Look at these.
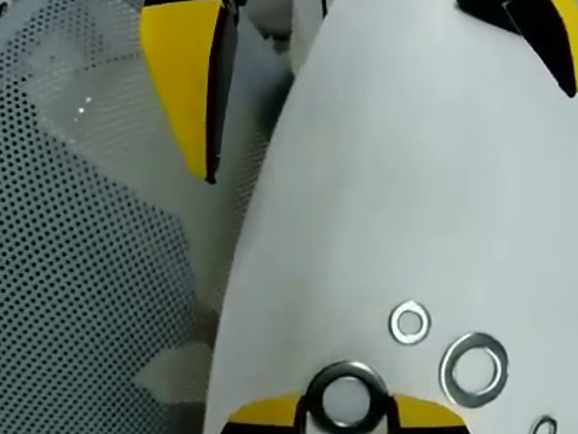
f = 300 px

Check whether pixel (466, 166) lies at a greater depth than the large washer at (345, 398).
Yep.

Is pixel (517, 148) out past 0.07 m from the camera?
Yep.

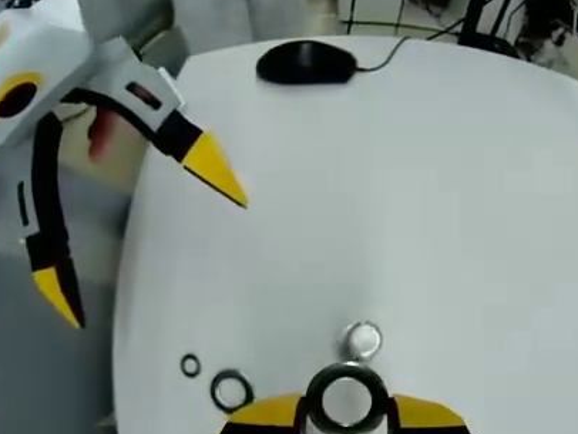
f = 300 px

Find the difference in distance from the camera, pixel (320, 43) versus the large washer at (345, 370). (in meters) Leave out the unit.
0.187

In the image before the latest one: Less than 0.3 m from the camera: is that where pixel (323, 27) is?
Yep.

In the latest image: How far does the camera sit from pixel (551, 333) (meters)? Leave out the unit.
0.167

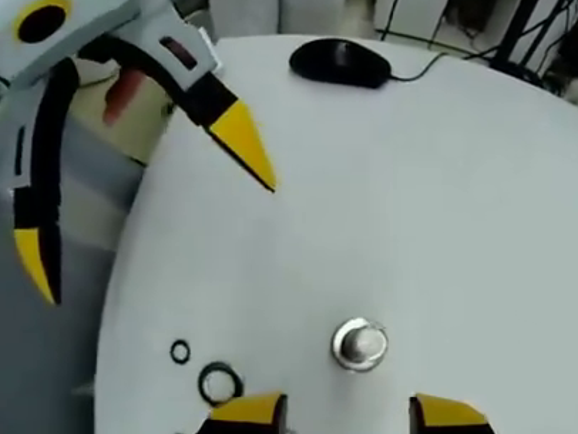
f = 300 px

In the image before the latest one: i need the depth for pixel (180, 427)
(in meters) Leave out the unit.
0.189

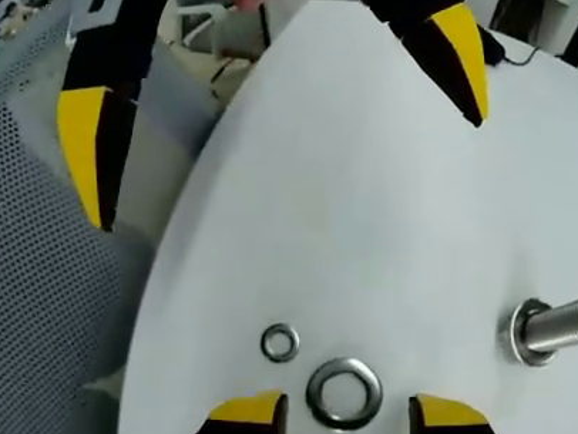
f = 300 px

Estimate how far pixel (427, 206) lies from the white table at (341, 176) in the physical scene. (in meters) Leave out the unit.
0.055

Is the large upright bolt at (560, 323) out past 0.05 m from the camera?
Yep.

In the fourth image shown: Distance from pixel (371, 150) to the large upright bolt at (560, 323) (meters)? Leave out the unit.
0.148

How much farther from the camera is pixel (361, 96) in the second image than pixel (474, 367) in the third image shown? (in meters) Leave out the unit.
0.128

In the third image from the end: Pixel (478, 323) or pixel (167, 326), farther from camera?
pixel (167, 326)

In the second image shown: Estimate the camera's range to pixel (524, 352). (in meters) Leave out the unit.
0.167

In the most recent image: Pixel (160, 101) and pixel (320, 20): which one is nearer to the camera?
pixel (160, 101)

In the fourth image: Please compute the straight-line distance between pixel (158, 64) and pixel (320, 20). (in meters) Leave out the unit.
0.203

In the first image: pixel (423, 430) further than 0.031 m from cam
Yep.

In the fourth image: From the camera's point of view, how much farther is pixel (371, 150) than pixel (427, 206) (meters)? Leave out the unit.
0.025

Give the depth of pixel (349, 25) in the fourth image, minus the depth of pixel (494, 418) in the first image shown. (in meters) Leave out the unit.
0.188

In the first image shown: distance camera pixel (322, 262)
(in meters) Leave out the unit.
0.140

